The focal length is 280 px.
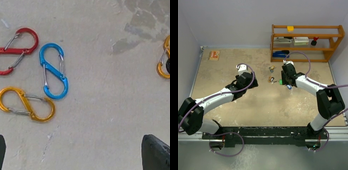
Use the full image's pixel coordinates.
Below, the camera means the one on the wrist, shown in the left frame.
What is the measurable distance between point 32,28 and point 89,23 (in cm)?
5.7

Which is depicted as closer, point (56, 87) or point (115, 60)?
point (56, 87)

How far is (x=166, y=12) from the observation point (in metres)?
0.307

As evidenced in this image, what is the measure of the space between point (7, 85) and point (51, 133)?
5.8 centimetres

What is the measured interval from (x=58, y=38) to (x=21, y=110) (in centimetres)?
7.6

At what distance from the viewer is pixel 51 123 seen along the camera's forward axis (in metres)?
0.253

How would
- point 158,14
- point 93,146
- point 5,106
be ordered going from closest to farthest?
point 5,106, point 93,146, point 158,14

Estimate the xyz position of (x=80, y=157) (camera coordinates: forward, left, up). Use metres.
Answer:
(0.258, 0.004, -0.068)

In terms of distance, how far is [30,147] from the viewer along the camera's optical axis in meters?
0.245

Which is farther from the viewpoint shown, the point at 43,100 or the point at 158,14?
the point at 158,14

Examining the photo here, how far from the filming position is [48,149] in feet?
0.819

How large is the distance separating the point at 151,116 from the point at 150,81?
0.037 meters

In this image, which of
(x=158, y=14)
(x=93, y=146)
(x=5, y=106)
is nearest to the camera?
(x=5, y=106)

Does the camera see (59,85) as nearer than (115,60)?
Yes

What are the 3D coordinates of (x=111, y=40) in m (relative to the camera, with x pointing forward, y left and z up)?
(0.282, -0.027, 0.045)

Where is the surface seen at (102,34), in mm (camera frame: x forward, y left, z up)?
(280, -17, 50)

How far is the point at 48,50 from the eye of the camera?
0.852 feet

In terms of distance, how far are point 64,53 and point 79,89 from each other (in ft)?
0.122

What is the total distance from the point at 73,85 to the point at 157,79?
0.304ft

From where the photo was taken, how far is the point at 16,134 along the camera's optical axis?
243 mm

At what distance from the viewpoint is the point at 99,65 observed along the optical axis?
0.901 ft

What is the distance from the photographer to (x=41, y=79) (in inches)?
10.03

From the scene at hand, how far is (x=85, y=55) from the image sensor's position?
272 millimetres
